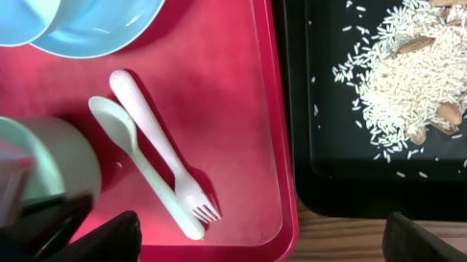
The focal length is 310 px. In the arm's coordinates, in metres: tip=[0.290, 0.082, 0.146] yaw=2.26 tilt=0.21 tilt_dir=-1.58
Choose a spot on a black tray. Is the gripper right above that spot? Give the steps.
Black tray: at (351, 185)
Going straight down, the gripper lands at: (292, 111)
Error right in the image ≈ 0.047 m
Error up in the image ≈ -0.067 m
Image right, in the arm's axes = (cos(yaw), sin(yaw)) = (cos(2.26), sin(2.26)) = (-0.636, 0.772)
Image up, in the arm's axes = (-sin(yaw), cos(yaw)) = (-0.772, -0.636)
Move = error right × image right + error up × image up = 0.047 × (-0.636, 0.772) + (-0.067) × (-0.772, -0.636) = (0.022, 0.079) m
Goal = tip + move = (0.290, 0.082) + (0.022, 0.079) = (0.312, 0.161) m
Length of the move = √(0.022² + 0.079²) = 0.082 m
Lined up (within 0.02 m)? 0.082 ≥ 0.02, so no
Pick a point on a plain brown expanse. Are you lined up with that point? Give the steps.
Plain brown expanse: at (335, 258)
Going straight down, the gripper lands at: (292, 111)
Error right in the image ≈ 0.040 m
Error up in the image ≈ -0.146 m
Image right, in the arm's axes = (cos(yaw), sin(yaw)) = (cos(2.26), sin(2.26)) = (-0.636, 0.772)
Image up, in the arm's axes = (-sin(yaw), cos(yaw)) = (-0.772, -0.636)
Move = error right × image right + error up × image up = 0.040 × (-0.636, 0.772) + (-0.146) × (-0.772, -0.636) = (0.087, 0.124) m
Goal = tip + move = (0.290, 0.082) + (0.087, 0.124) = (0.377, 0.206) m
Length of the move = √(0.087² + 0.124²) = 0.151 m
Lined up (within 0.02 m)? 0.151 ≥ 0.02, so no
